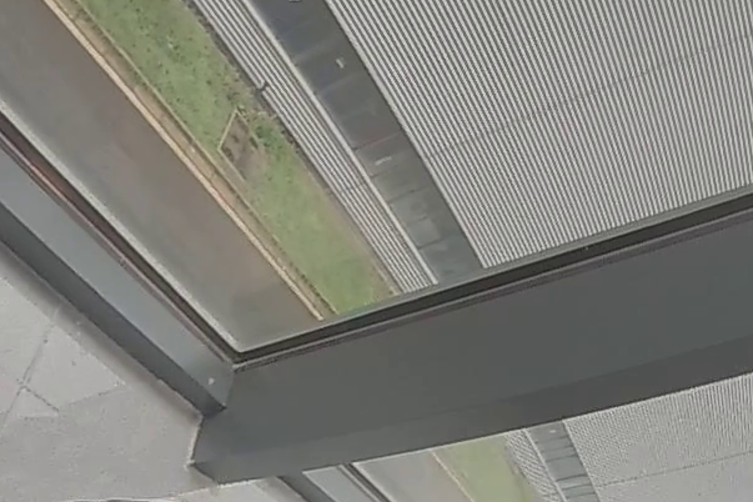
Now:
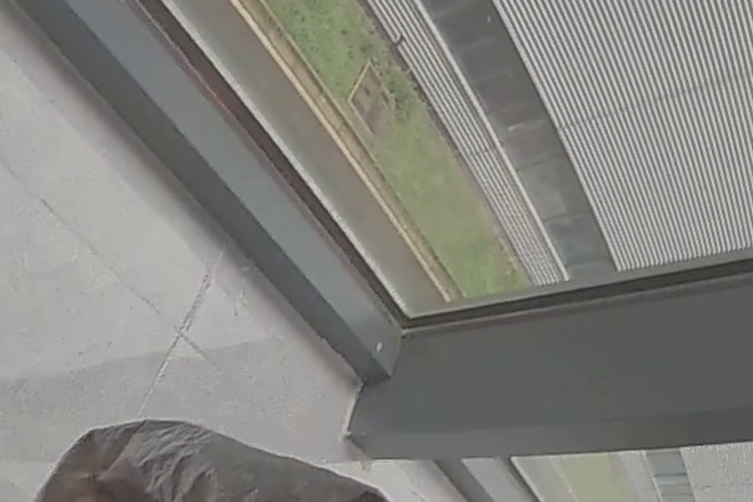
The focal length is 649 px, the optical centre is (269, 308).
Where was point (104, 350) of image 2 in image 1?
out of view
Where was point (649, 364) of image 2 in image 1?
[437, 368]
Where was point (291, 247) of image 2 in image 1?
[117, 301]
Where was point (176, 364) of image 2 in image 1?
[21, 411]
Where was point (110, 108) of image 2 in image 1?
out of view
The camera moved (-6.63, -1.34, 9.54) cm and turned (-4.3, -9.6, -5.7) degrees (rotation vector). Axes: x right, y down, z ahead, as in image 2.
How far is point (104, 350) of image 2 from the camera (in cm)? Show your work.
Same point in image 1: out of view, so can't triangulate
Estimated depth ≈ 51.9 cm
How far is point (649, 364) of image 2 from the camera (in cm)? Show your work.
Same point in image 1: (437, 368)
Lens distortion: too large to triangulate
Estimated depth ≈ 54.3 cm
